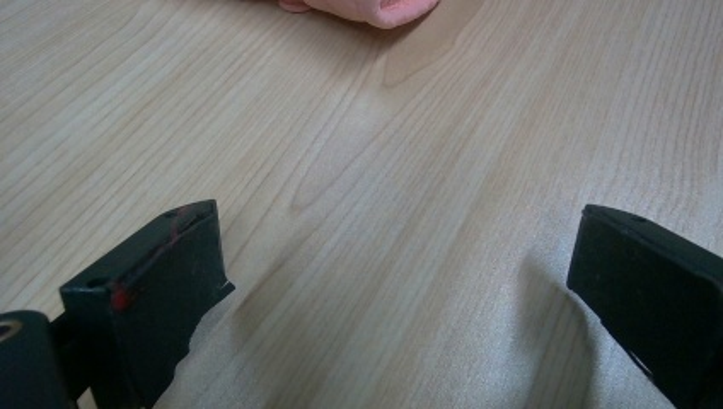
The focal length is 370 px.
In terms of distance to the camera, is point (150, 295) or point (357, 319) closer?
point (150, 295)

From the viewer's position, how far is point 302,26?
0.160 metres

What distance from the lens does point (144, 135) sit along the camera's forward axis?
13.6 cm

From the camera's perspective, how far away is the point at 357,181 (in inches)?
4.72

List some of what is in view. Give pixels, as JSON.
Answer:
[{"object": "pink glove", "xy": [367, 5]}]

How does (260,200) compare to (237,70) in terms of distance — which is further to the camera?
(237,70)

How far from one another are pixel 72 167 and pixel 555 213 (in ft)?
0.536

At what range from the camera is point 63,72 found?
0.158m

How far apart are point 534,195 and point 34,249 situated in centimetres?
15.8

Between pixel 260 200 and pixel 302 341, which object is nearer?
pixel 302 341

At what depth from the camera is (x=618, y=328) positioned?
7.5 cm

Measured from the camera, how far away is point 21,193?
0.128 m

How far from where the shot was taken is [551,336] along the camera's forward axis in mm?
93

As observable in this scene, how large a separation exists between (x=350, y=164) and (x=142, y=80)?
0.098m

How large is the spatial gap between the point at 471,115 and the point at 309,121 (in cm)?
5.7

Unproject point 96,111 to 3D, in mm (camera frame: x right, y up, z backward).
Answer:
(-104, 37, -145)

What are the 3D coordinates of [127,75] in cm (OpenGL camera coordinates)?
(-9.8, 5.4, -15.4)

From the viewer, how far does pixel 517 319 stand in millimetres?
96
